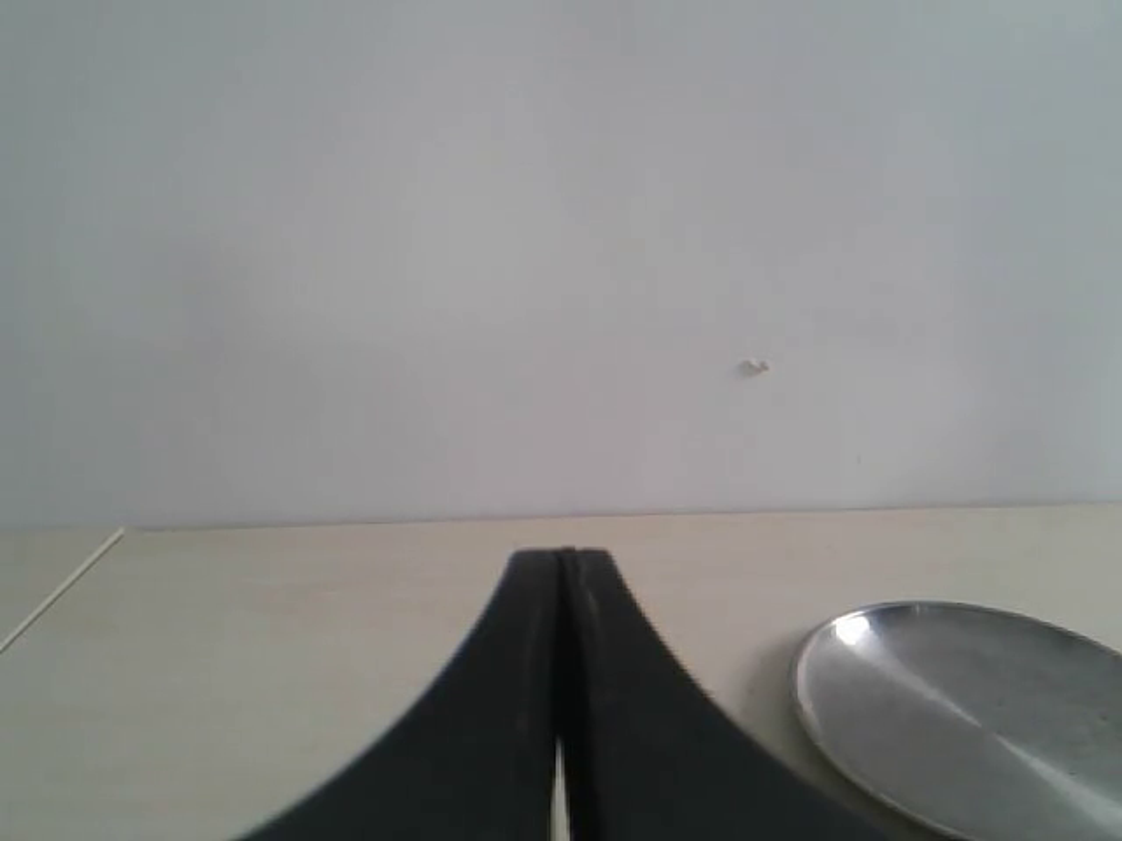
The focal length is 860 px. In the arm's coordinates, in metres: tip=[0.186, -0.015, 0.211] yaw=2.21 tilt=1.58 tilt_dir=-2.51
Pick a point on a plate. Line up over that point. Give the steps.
Plate: at (982, 708)
Where the gripper would land: below the picture
Gap right in the picture ≈ 0.213 m
Gap up in the picture ≈ 0.269 m
Picture right, in the arm's axes = (cos(yaw), sin(yaw)) = (cos(2.21), sin(2.21)) = (-0.597, 0.803)
Picture up, in the arm's axes = (-sin(yaw), cos(yaw)) = (-0.803, -0.597)
Move = gap right · picture right + gap up · picture up = 0.213 · (-0.597, 0.803) + 0.269 · (-0.803, -0.597) = (-0.343, 0.010) m
Goal = tip + move = (0.186, -0.015) + (-0.343, 0.010) = (-0.157, -0.005) m
Distance to move = √((-0.343)² + 0.010²) = 0.343 m
Already lined up (within 0.02 m)? 0.343 ≥ 0.02, so no
